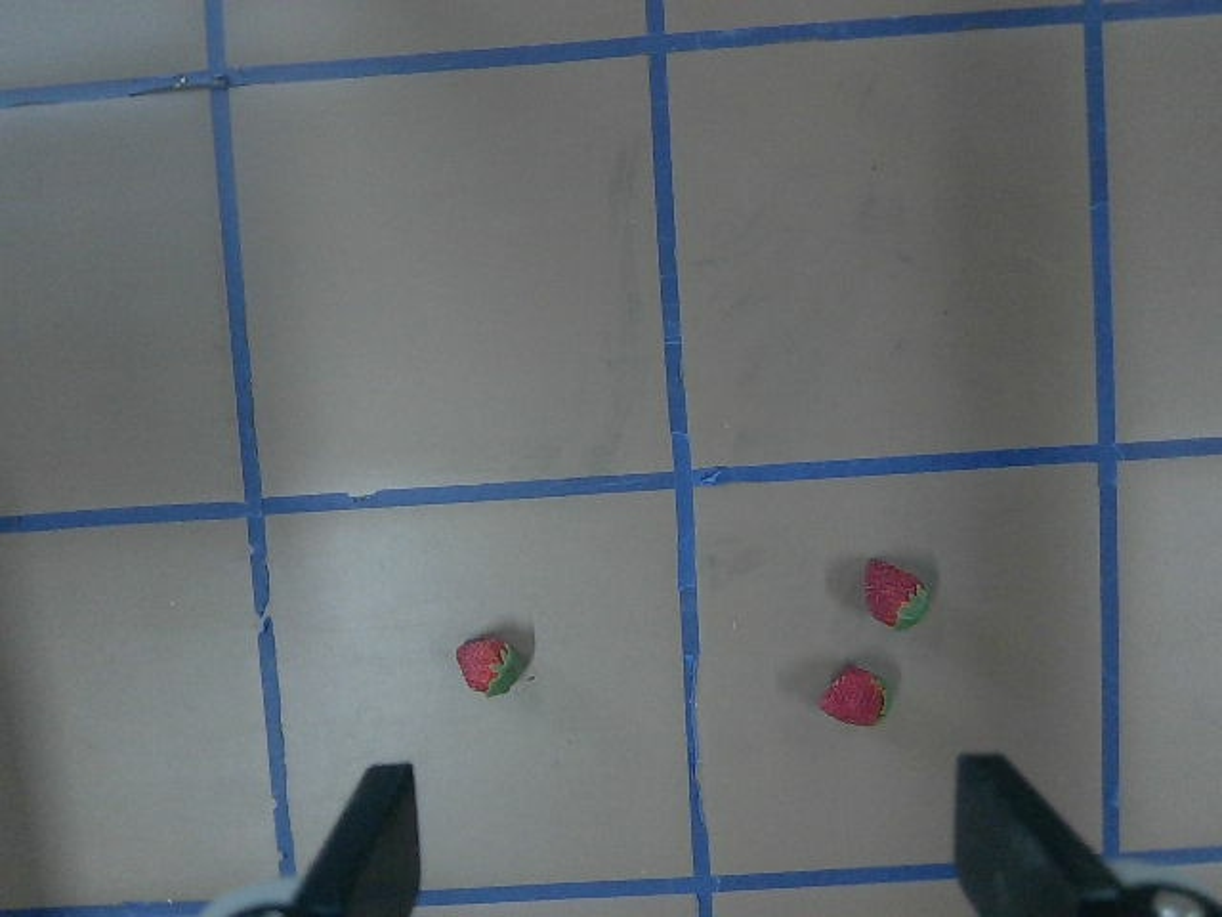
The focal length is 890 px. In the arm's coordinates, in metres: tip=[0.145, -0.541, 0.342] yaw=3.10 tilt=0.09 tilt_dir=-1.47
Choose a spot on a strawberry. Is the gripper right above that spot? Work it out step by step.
Strawberry: at (898, 597)
Going straight down, the gripper lands at: (650, 555)
Gap right in the picture ~ 0.131 m
Gap up in the picture ~ -0.022 m
Picture right, in the arm's axes = (cos(yaw), sin(yaw)) = (cos(3.10), sin(3.10)) = (-0.999, 0.042)
Picture up, in the arm's axes = (-sin(yaw), cos(yaw)) = (-0.042, -0.999)
Move = gap right * picture right + gap up * picture up = 0.131 * (-0.999, 0.042) + (-0.022) * (-0.042, -0.999) = (-0.130, 0.027) m
Goal = tip + move = (0.145, -0.541) + (-0.130, 0.027) = (0.015, -0.514) m
Distance to move = sqrt((-0.130)**2 + 0.027**2) = 0.133 m
Lined up (within 0.02 m)? 0.133 >= 0.02, so no
